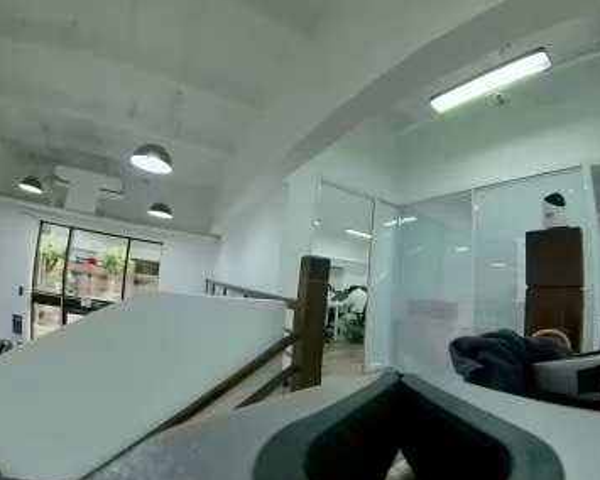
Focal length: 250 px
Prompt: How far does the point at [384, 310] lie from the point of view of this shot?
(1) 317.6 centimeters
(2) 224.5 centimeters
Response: (1)

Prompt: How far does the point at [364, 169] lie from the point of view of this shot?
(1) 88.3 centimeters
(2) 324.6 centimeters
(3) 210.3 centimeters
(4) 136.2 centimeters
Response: (2)

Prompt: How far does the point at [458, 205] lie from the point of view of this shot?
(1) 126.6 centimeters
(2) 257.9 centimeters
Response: (2)

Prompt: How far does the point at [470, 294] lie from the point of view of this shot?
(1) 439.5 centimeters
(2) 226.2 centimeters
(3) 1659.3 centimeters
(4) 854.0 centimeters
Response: (2)

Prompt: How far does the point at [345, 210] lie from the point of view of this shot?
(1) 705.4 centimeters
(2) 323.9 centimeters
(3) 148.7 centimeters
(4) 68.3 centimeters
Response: (2)

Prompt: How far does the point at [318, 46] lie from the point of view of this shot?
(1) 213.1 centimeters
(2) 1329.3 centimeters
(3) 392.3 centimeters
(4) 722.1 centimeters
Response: (1)

